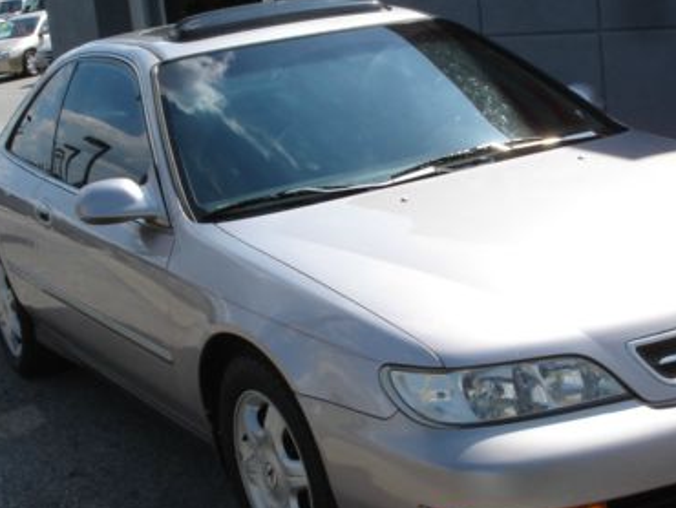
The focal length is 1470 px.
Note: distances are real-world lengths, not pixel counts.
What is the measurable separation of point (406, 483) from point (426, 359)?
0.30 metres

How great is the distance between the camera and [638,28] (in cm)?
998

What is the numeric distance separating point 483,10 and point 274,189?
6779mm

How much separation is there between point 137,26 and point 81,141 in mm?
10490

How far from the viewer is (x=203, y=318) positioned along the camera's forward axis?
4.39 m

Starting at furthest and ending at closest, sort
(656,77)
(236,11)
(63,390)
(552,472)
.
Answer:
(656,77) → (63,390) → (236,11) → (552,472)

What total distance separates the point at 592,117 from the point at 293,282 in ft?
6.07

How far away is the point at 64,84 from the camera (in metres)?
6.20

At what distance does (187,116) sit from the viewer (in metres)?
4.99

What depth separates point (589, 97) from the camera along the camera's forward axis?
5.59 metres

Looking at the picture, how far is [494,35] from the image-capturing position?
1104cm

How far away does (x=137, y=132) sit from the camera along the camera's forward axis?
16.9 ft

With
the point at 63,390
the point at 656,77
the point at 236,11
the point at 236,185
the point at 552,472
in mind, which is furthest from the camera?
the point at 656,77

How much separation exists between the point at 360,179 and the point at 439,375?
1.31m

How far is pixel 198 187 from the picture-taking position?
473 cm

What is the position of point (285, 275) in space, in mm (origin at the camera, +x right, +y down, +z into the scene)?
(-143, 58, 4061)

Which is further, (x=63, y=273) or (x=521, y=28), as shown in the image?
(x=521, y=28)

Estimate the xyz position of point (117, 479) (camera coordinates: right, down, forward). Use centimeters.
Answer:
(-82, 85, 552)

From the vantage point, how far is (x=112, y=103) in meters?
5.50

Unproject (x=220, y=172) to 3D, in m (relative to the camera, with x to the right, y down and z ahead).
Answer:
(-0.38, -0.26, 4.76)

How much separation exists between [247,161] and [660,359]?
172 centimetres

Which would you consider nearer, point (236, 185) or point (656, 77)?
point (236, 185)

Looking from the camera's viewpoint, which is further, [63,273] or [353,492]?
[63,273]
